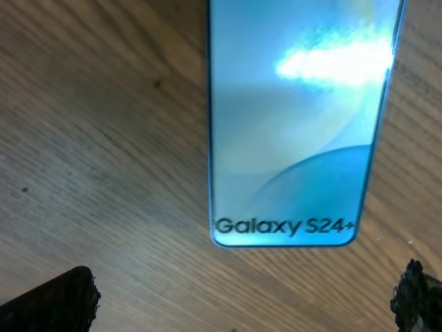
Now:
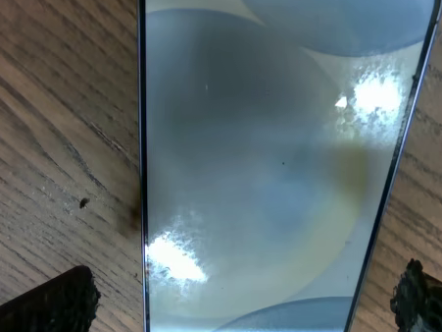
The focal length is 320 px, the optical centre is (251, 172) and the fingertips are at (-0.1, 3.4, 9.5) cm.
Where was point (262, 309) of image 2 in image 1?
[299, 162]
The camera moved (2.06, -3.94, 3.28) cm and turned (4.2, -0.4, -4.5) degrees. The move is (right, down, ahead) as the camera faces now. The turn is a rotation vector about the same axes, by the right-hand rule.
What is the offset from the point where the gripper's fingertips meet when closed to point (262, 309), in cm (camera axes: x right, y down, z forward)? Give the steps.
Match in image 1: (299, 162)
Lens distortion: small
Without the rotation = (299, 162) rotated by (-4.2, 0.4, 4.5) degrees = (301, 189)
Parallax in y = 189 − 309 = -120 px
Pixels from centre = 189 − 172 = 17 px
Depth = (focal length × move down − pixels from centre × move ahead) ÷ parallax = (320 × (-3.94) − 17 × 3.28) ÷ (-120) = (-1260.8 − 55.76) ÷ (-120) = -1316.56 ÷ (-120) = 11.0 cm
Right of the camera = (x − centre x) × depth ÷ focal length = (262 − 251) × 11.0 ÷ 320 = 0.4 cm
Down from the camera = (y − centre y) × depth ÷ focal length = (309 − 172) × 11.0 ÷ 320 = 4.7 cm
Offset = (right, down, depth) − fingertips = (0.4, 4.7, 11.0) − (-0.1, 3.4, 9.5) = (0.5, 1.3, 1.5) cm
Is that point where the fingertips would close? no
